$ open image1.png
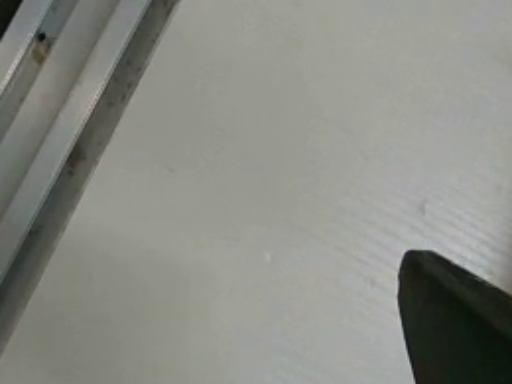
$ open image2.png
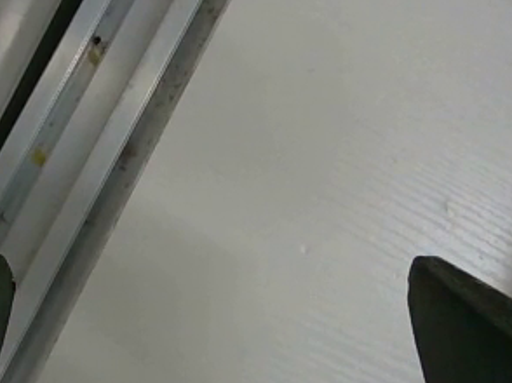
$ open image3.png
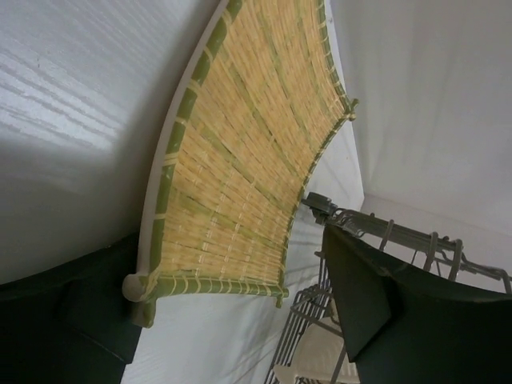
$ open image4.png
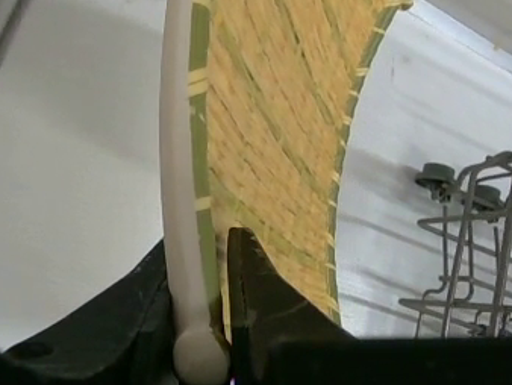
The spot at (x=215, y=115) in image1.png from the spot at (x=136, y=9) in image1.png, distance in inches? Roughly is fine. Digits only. 2
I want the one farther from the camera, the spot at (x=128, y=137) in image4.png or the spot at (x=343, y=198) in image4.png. spot at (x=343, y=198) in image4.png
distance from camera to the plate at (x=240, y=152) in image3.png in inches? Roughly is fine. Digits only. 7
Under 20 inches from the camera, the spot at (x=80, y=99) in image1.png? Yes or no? Yes
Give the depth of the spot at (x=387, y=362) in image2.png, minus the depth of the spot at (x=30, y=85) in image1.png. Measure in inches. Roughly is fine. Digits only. -2
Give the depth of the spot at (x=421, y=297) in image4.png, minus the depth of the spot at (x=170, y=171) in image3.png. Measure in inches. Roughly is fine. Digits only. 15
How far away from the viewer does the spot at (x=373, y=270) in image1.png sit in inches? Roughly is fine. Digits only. 10
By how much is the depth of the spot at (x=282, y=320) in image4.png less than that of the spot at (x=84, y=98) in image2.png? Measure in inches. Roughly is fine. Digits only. 8
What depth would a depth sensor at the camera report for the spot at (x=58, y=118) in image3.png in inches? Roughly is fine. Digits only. 4
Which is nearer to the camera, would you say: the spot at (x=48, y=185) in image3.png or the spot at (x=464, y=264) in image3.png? spot at (x=48, y=185) in image3.png
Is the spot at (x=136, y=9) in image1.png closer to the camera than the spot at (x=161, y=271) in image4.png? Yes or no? No
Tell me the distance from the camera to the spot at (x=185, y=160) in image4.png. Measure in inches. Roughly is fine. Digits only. 4
